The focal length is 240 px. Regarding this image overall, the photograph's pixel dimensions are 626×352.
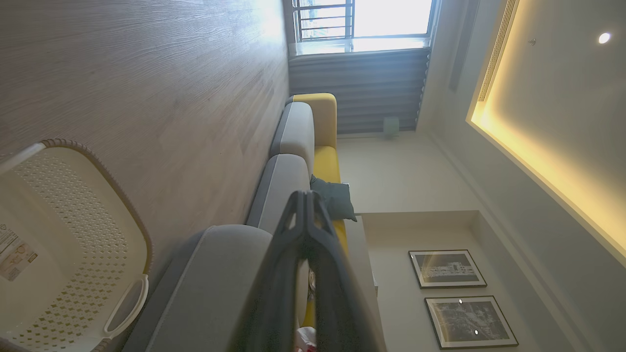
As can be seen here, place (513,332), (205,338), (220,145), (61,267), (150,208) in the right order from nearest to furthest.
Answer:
(61,267) → (205,338) → (150,208) → (220,145) → (513,332)

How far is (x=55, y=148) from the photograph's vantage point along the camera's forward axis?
0.997ft

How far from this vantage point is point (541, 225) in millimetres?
1844

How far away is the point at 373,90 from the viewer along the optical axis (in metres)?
3.319

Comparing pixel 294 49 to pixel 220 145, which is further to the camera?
pixel 294 49

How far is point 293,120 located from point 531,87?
217.0 cm

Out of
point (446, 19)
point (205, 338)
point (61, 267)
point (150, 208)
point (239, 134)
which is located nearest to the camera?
point (61, 267)

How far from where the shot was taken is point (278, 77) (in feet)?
8.156

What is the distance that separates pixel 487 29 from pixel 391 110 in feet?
4.544

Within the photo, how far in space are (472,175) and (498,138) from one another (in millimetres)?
471

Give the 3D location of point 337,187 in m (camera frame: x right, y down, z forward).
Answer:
(0.235, 0.170, 2.133)

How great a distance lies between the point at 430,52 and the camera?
117.70 inches

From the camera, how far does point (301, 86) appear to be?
11.053 ft

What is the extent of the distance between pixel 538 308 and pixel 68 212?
2.611 m

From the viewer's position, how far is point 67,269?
417 millimetres

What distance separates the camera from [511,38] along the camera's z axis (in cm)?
226.5

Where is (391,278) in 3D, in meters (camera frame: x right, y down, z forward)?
(0.700, 0.966, 2.068)

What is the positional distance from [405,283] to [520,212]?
1.201 metres

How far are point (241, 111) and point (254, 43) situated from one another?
0.616 metres

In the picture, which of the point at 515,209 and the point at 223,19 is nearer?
the point at 223,19

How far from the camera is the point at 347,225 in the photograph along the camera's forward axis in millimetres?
2227

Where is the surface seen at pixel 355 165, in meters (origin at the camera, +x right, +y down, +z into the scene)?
(0.552, -0.031, 3.005)

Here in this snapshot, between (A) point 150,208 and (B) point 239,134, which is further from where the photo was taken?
(B) point 239,134
